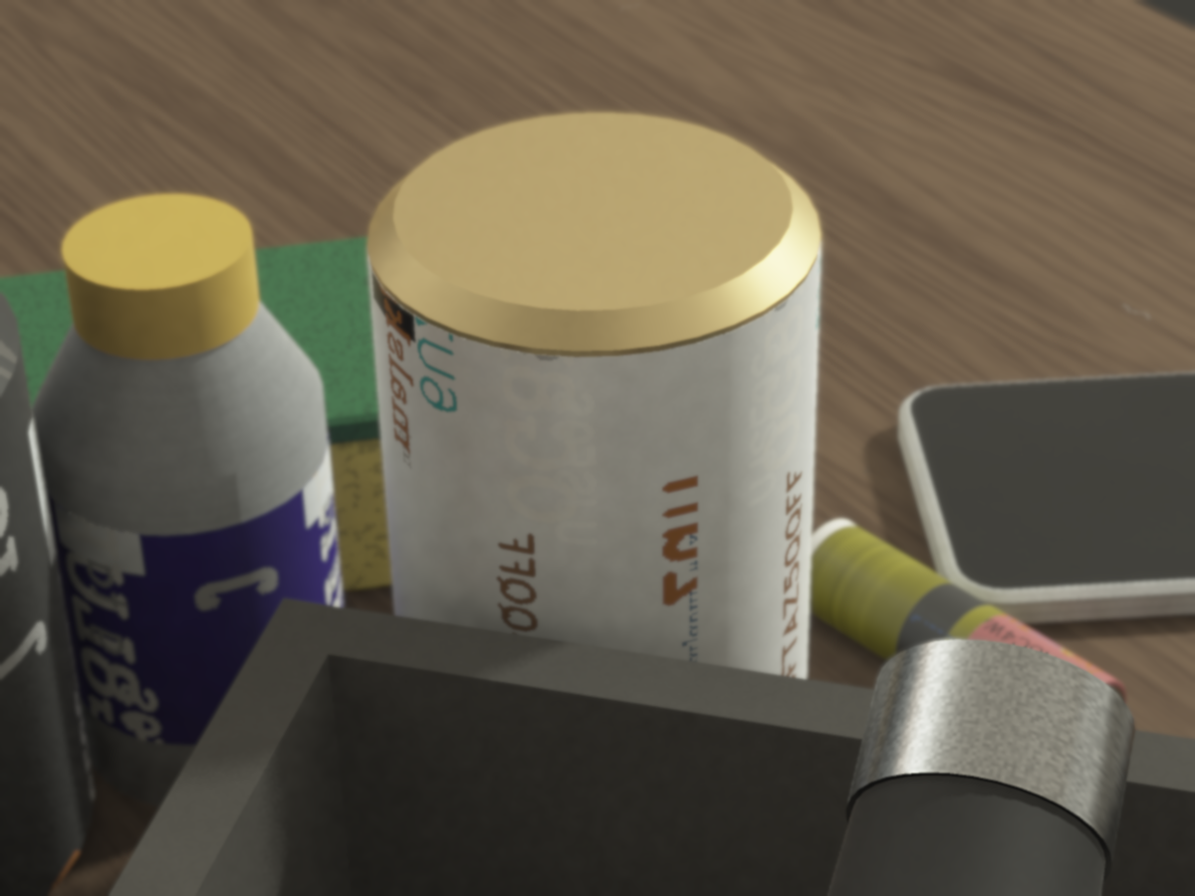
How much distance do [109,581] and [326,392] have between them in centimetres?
7.3

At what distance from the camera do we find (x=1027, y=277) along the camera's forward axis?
608 mm

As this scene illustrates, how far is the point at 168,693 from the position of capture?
1.481ft

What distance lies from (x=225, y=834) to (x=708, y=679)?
71mm

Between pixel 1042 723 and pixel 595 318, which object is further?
pixel 595 318

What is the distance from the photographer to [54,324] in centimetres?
52.1

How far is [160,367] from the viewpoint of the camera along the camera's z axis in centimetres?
42.5

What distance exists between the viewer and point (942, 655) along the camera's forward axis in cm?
30.1

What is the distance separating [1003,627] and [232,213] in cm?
15.3

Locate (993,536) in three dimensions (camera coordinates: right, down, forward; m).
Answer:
(0.075, 0.017, 0.514)

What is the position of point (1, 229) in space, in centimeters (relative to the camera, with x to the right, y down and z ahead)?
(-14.0, -5.1, 63.4)

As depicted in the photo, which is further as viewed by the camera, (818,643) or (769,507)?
(818,643)

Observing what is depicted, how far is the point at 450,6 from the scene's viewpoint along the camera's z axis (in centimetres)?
72.9

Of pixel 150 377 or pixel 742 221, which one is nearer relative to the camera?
pixel 742 221

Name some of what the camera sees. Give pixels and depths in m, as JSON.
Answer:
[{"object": "can", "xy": [601, 388], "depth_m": 0.370}]

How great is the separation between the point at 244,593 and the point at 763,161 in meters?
0.11

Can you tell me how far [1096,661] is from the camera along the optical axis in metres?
0.49

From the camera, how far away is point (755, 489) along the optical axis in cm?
39.1
